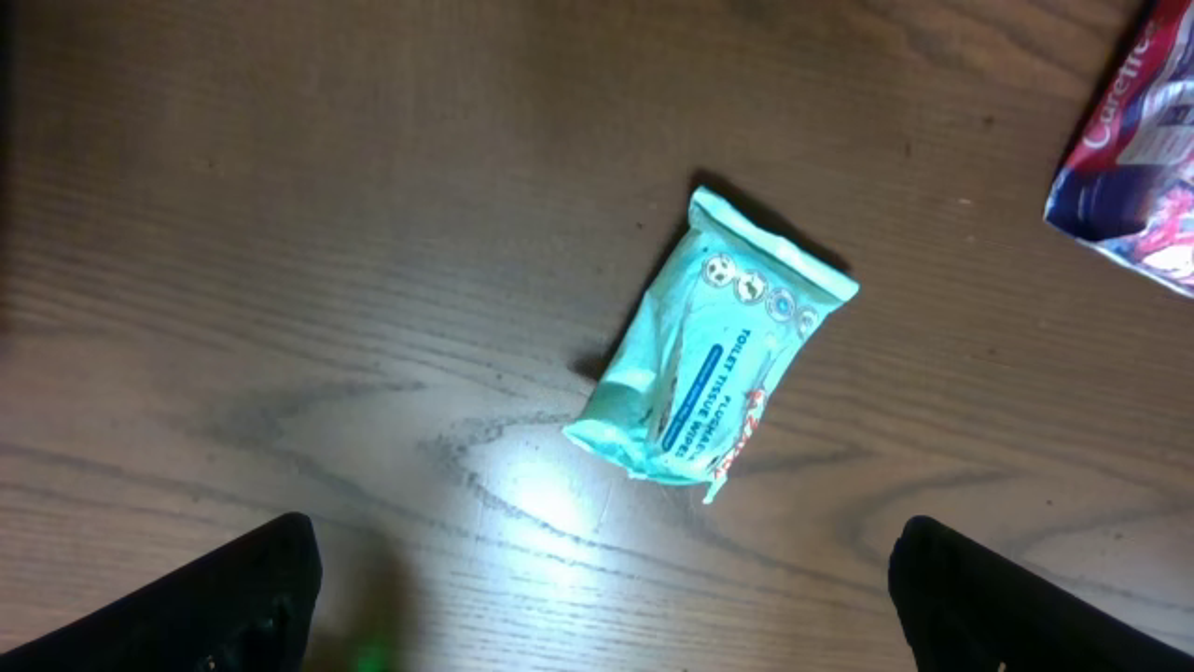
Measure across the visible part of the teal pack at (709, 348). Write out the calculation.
Actual size ≈ 12.3 cm
Opposite edges: (632, 476), (781, 232)
Apparent size = √((781 − 632)² + (476 − 232)²) = 286 px
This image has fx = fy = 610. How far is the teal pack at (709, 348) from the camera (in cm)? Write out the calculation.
Depth = focal length × actual size ÷ apparent size = 610 × 12.3 ÷ 286 = 26.2 cm
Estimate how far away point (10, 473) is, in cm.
28.0
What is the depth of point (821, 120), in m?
0.263
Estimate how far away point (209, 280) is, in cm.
26.3
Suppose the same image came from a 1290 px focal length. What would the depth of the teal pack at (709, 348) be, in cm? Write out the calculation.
Depth = focal length × actual size ÷ apparent size = 1290 × 12.3 ÷ 286 = 55.5 cm
